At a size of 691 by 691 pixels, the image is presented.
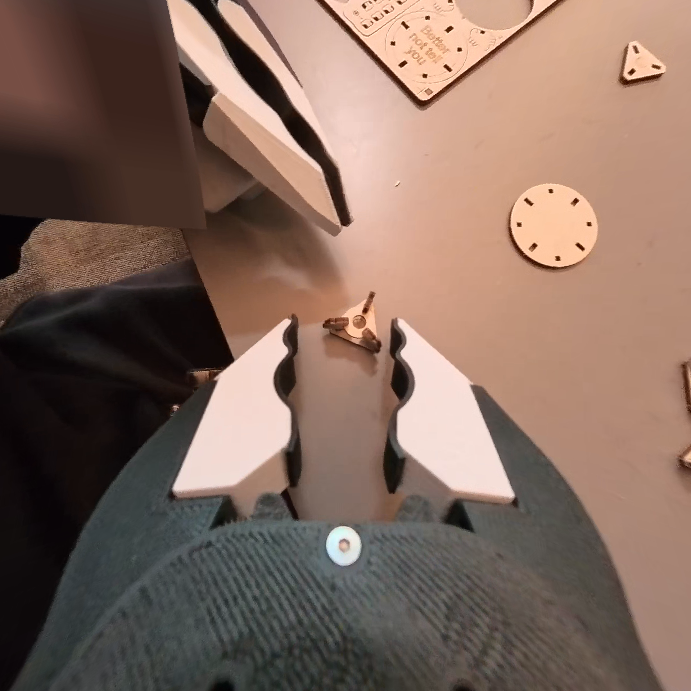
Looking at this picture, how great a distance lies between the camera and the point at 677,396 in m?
0.168

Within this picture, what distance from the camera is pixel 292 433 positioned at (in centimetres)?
7.5

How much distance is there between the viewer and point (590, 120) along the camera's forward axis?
18.8 cm

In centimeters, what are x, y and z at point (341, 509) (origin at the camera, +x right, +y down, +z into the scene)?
(-0.2, 8.8, 15.5)

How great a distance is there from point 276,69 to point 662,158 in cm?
24.1

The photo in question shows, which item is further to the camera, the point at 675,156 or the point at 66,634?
the point at 675,156

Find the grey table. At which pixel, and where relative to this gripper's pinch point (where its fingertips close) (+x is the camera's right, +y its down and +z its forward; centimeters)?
(467,355), offset (7.1, 2.0, 1.5)

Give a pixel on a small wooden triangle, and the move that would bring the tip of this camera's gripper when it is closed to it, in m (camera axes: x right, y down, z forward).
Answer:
(360, 324), offset (0.008, 0.002, 0.015)

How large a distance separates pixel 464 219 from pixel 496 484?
16.2 centimetres

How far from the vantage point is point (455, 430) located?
0.076 meters

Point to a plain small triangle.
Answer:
(642, 63)

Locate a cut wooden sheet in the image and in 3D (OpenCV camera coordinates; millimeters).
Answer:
(430, 41), at (55, -197, 188)

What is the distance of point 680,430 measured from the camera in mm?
166

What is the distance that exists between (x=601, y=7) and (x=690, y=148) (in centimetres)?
11.5

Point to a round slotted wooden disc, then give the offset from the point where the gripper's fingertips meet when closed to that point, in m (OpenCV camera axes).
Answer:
(553,225), offset (0.126, -0.058, 0.023)

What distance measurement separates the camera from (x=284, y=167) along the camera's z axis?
0.367 feet

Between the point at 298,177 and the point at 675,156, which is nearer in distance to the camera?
the point at 298,177

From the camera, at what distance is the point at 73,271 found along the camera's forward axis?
0.835m

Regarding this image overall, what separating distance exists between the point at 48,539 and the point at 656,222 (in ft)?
1.251

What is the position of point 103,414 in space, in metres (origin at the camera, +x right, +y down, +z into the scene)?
(-0.145, 0.042, 0.174)

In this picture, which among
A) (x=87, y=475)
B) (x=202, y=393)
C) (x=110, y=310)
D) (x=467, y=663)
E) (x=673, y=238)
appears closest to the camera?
(x=467, y=663)

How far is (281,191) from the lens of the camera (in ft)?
0.388
